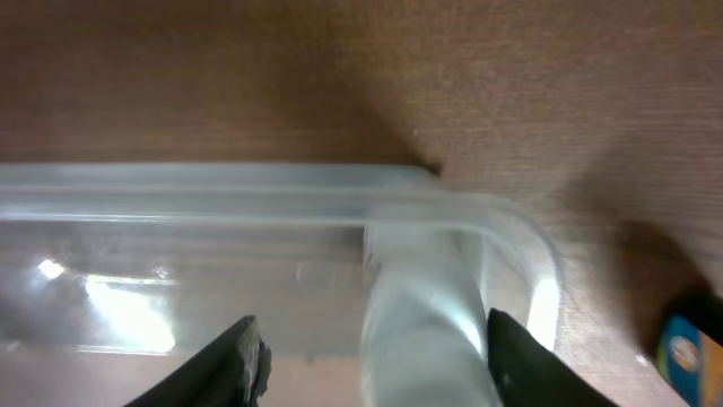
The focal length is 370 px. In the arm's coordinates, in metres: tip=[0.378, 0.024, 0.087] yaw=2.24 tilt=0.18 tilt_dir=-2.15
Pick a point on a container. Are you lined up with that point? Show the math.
Container: pixel (154, 250)
Where the gripper would land: (369, 225)
Offset right in the picture: about -0.120 m
Offset up in the picture: about -0.019 m
Picture right, in the arm's axes = (cos(yaw), sin(yaw)) = (cos(2.24), sin(2.24)) = (-0.620, 0.784)
Picture up, in the arm's axes = (-sin(yaw), cos(yaw)) = (-0.784, -0.620)
Move = offset right * picture right + offset up * picture up = -0.120 * (-0.620, 0.784) + (-0.019) * (-0.784, -0.620) = (0.089, -0.082) m
New position = tip + move = (0.378, 0.024) + (0.089, -0.082) = (0.467, -0.058) m
Length of the move = sqrt(0.089^2 + (-0.082)^2) = 0.121 m
Lined up (within 0.02 m)? 0.121 >= 0.02, so no
